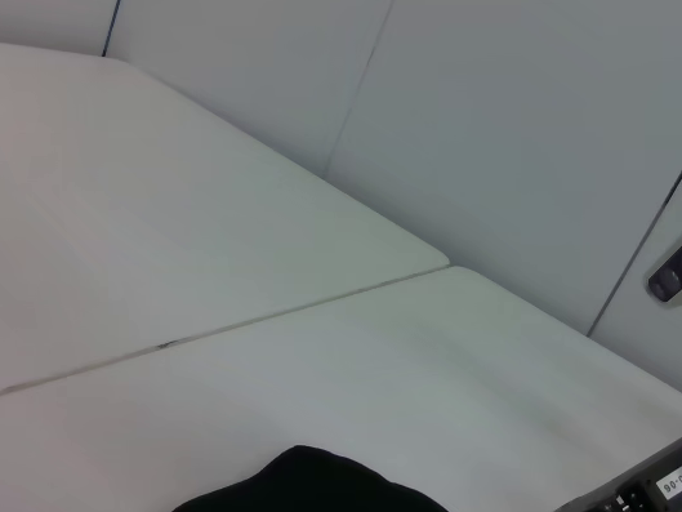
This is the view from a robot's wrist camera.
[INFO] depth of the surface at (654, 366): 84.4 centimetres
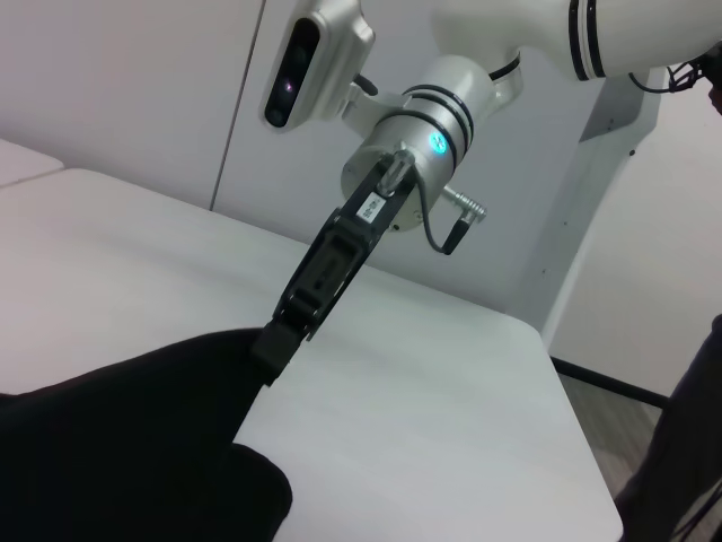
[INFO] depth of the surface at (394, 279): 82.7 centimetres
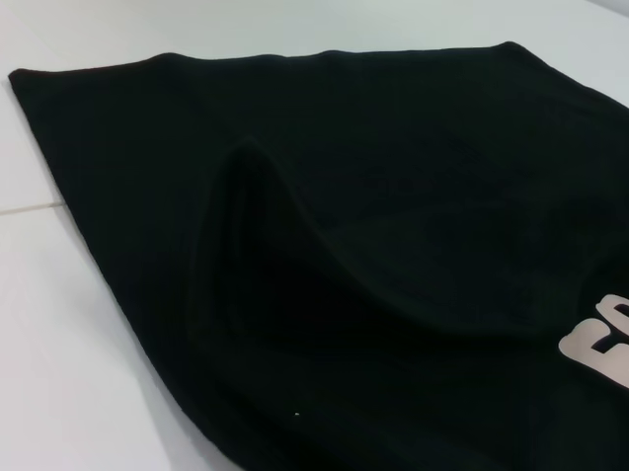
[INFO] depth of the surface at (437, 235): 36.8 centimetres
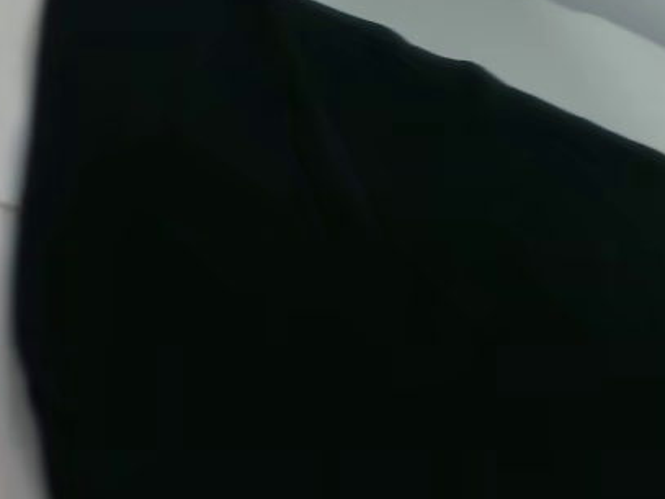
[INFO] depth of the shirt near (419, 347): 37.4 centimetres
